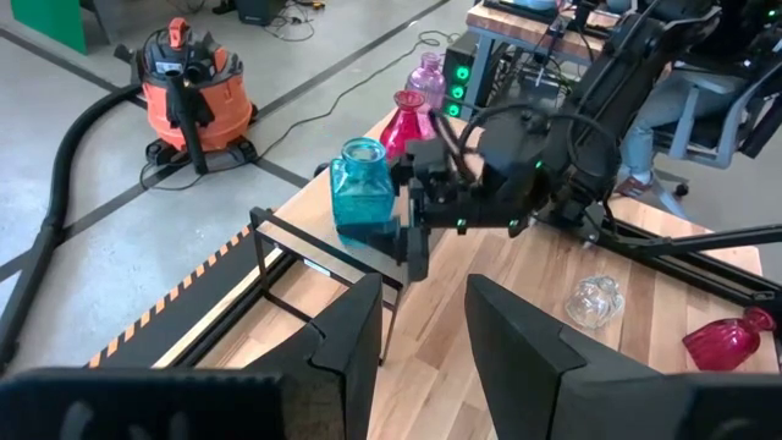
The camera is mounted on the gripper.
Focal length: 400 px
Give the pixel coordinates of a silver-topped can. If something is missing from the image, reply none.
none
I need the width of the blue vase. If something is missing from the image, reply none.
Approximately 65 millimetres.
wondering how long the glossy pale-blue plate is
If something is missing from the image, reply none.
none
